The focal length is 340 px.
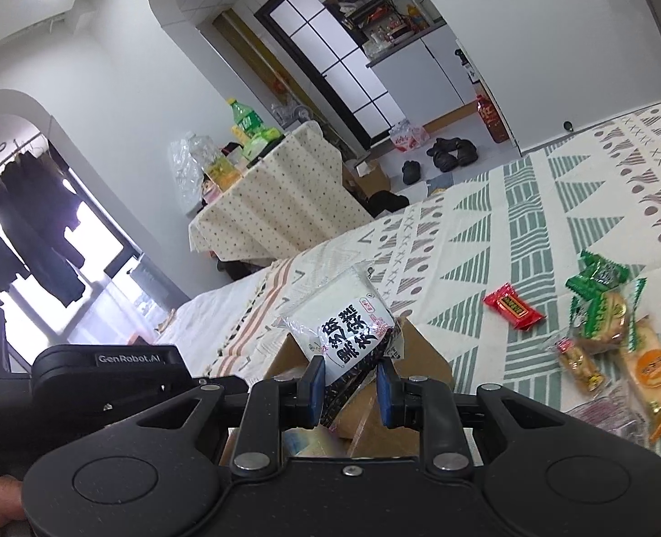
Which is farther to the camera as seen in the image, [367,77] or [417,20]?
[367,77]

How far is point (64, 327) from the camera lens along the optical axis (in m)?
2.03

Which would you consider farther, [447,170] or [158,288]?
[158,288]

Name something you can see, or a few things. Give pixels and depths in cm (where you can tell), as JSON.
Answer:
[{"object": "orange-labelled pack", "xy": [658, 373]}, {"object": "box", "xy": [415, 351], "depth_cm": 22.4}, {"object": "white-and-black snack packet", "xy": [343, 324], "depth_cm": 13.1}, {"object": "red candy", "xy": [512, 306], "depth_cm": 28.5}, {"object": "green cracker pack", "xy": [599, 301], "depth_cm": 19.8}]

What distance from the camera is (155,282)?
2.22 metres

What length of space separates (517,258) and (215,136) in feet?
5.93

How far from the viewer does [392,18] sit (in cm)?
223.5

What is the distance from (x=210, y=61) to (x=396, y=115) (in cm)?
190.0

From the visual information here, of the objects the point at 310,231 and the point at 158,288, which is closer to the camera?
the point at 310,231

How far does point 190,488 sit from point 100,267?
3091 mm

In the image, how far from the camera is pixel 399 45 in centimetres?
208.9

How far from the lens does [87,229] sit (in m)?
2.40

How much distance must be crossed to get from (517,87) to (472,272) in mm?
1216

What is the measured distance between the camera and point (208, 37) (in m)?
2.60

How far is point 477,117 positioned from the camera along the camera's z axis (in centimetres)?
206.6

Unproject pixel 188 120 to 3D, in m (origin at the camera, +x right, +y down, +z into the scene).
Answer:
(-0.837, -0.865, 1.720)

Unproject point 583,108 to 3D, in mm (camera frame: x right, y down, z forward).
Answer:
(1049, -695, 1009)

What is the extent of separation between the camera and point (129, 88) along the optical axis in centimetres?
151.4
